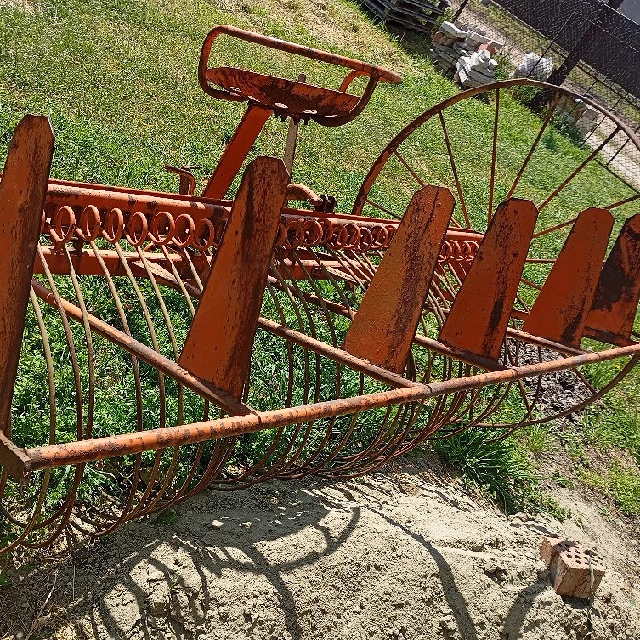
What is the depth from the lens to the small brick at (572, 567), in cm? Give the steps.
Opposite edges: (546, 566), (604, 567)
True size across the line of sight ≈ 17.1 cm
Size in the image = √((604 − 546)² + (567 − 566)²) = 58 px
Focal length ≈ 690 px
Depth = focal length × true size ÷ size in the image = 690 × 17.1 ÷ 58 = 203.4 cm
